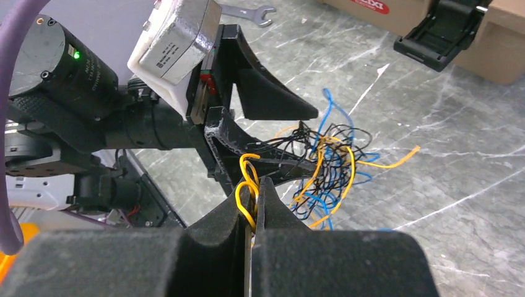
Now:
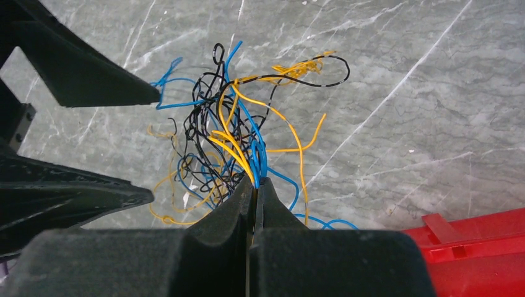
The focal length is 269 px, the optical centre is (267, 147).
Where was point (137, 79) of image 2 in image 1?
moved
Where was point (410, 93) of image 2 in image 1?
[455, 215]
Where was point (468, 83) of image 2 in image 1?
[500, 226]
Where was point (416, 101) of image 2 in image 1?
[458, 222]
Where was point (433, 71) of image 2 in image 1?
[477, 207]
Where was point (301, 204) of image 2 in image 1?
hidden
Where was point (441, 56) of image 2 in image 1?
[486, 199]
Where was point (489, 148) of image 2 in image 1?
[503, 278]
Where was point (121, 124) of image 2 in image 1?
hidden
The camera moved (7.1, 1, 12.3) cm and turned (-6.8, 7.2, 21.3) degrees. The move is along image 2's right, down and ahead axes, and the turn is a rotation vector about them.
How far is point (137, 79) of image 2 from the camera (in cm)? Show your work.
Same point in image 1: it moved, so can't triangulate
Depth by eye ~ 20.5 cm
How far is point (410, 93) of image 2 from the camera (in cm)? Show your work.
Same point in image 1: (455, 215)
Lens distortion: small
Corrected for the turn = (455, 215) rotated by (6.8, -7.2, -21.3) degrees = (413, 118)
Parallax in y = 118 - 93 = 25 px
Pixels from centre = 118 - 147 = -29 px
Depth = (focal length * move down - pixels from centre * move ahead) / parallax = (269 * 1 - (-29) * 12.3) / 25 = (269 - (-356.7)) / 25 = 625.7 / 25 = 25.0 cm
